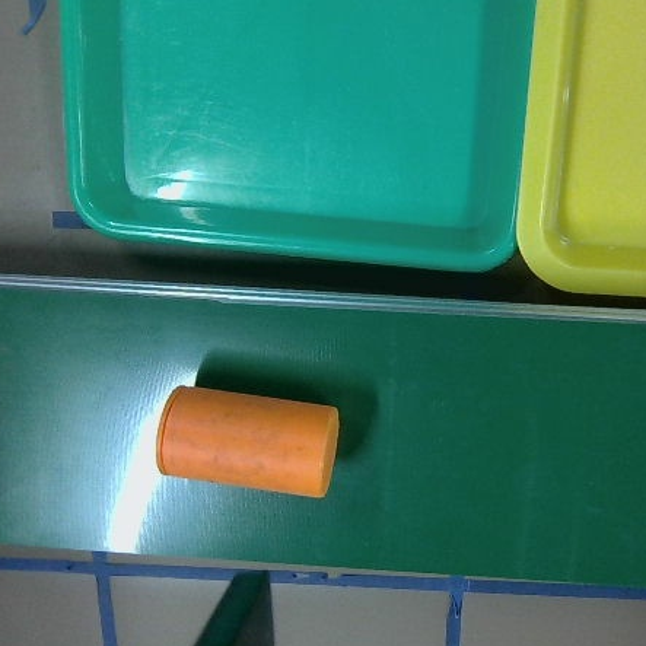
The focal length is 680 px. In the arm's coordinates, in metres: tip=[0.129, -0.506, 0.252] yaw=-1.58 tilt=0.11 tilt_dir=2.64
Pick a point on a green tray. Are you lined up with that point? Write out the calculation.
Green tray: pixel (340, 123)
Spot straight below the gripper: (465, 378)
Gap right in the picture ≈ -0.067 m
Gap up in the picture ≈ 0.130 m
Picture right, in the arm's axes = (cos(yaw), sin(yaw)) = (cos(-1.58), sin(-1.58)) = (-0.009, -1.000)
Picture up, in the arm's axes = (-sin(yaw), cos(yaw)) = (1.000, -0.009)
Move = gap right · picture right + gap up · picture up = -0.067 · (-0.009, -1.000) + 0.130 · (1.000, -0.009) = (0.131, 0.066) m
Target = tip + move = (0.129, -0.506) + (0.131, 0.066) = (0.260, -0.440) m
Distance to move = √(0.131² + 0.066²) = 0.147 m
Lined up (within 0.02 m)? 0.147 ≥ 0.02, so no
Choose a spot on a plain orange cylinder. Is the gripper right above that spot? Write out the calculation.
Plain orange cylinder: pixel (253, 441)
Spot straight below the gripper: (465, 378)
Gap right in the picture ≈ -0.101 m
Gap up in the picture ≈ -0.022 m
Picture right, in the arm's axes = (cos(yaw), sin(yaw)) = (cos(-1.58), sin(-1.58)) = (-0.009, -1.000)
Picture up, in the arm's axes = (-sin(yaw), cos(yaw)) = (1.000, -0.009)
Move = gap right · picture right + gap up · picture up = -0.101 · (-0.009, -1.000) + (-0.022) · (1.000, -0.009) = (-0.021, 0.101) m
Target = tip + move = (0.129, -0.506) + (-0.021, 0.101) = (0.108, -0.405) m
Distance to move = √((-0.021)² + 0.101²) = 0.103 m
Lined up (within 0.02 m)? 0.103 ≥ 0.02, so no
